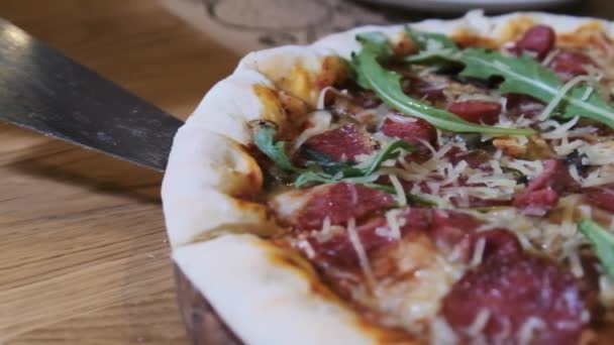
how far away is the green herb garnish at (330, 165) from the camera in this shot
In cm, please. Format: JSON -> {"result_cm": 45.0}
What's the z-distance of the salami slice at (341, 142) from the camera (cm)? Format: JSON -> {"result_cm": 46.7}
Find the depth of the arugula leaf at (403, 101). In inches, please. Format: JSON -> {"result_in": 19.1}
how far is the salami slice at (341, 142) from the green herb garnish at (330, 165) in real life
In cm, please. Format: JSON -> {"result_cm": 2.0}
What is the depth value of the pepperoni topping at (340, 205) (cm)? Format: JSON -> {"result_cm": 42.0}
